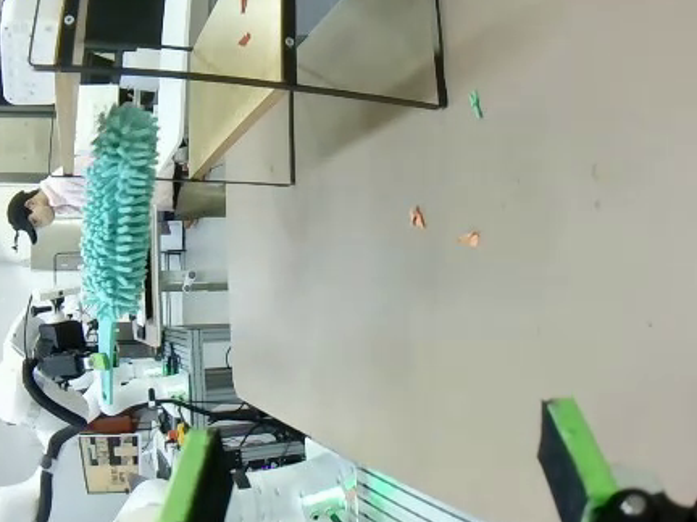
Compared with the shelf located at [250, 13], is the spot at [223, 137] farther from the camera?
=> yep
Find the depth of the duster located at [118, 207]. Report lengths in centimetres.
=> 68 centimeters
As seen in the photo, which lies farther from the camera: the spot at [654, 371] or the spot at [381, 178]?
=> the spot at [381, 178]
Find the depth of the spot at [192, 350]. Report lengths in centimetres.
=> 253 centimeters
Checking: how far is the shelf located at [250, 13] from the duster located at [118, 207], in centimetres?
=> 30 centimeters
How far into the scene is the spot at [412, 155], counting from the camera, in centimetres?
=> 58 centimeters
Looking at this photo, is the spot at [29, 381] farther from the camera than the spot at [446, 181]?
=> yep
Can you estimate how far the spot at [412, 155] is from the spot at [446, 181], in centimetres?
=> 7 centimeters
